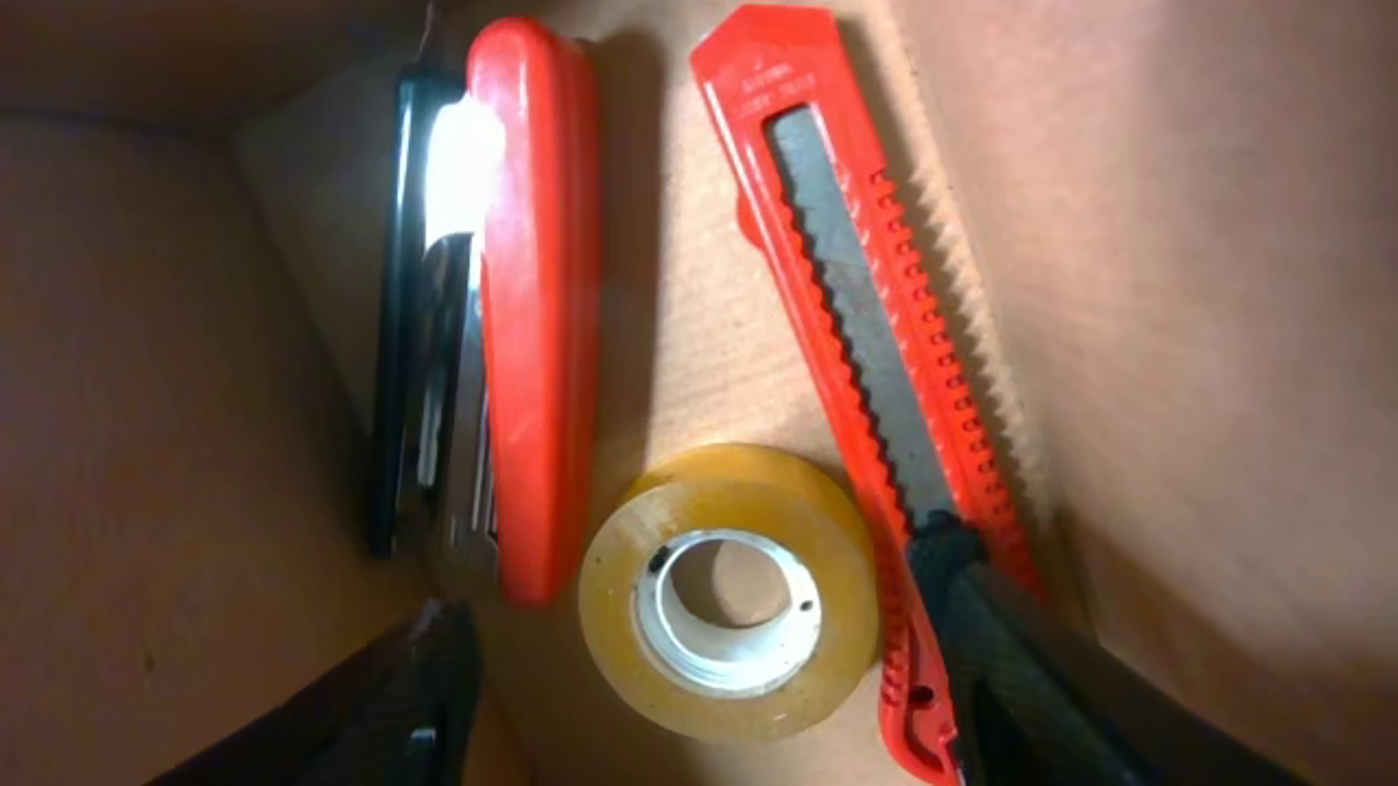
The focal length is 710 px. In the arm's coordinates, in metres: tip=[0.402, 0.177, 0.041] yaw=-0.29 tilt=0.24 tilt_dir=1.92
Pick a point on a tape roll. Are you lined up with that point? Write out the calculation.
Tape roll: at (726, 684)
Spot straight below the gripper: (721, 537)
Error right in the picture ≈ 0.002 m
Error up in the picture ≈ -0.031 m
Picture right, in the arm's axes = (cos(yaw), sin(yaw)) = (cos(-0.29), sin(-0.29)) = (0.958, -0.286)
Picture up, in the arm's axes = (-sin(yaw), cos(yaw)) = (0.286, 0.958)
Move = error right × picture right + error up × picture up = 0.002 × (0.958, -0.286) + (-0.031) × (0.286, 0.958) = (-0.007, -0.030) m
New position = tip + move = (0.402, 0.177) + (-0.007, -0.030) = (0.395, 0.147) m
Length of the move = √((-0.007)² + (-0.030)²) = 0.031 m
Lined up (within 0.02 m)? 0.031 ≥ 0.02, so no
